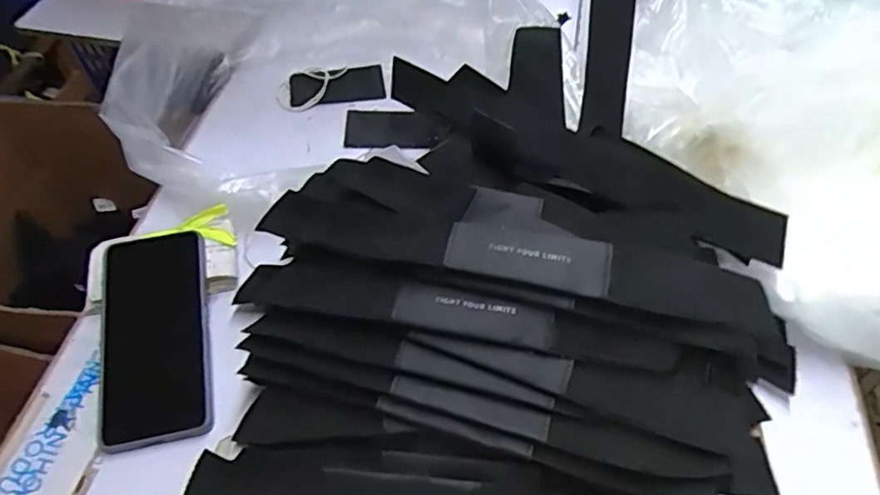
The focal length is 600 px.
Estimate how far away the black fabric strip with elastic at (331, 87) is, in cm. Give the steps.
Edges: (278, 97), (384, 80)
Real size ≈ 11.8 cm
Size in the image = √((384 - 278)² + (97 - 80)²) = 107 px
Distance = focal length · real size / size in the image = 600 · 11.8 / 107 = 66.2 cm
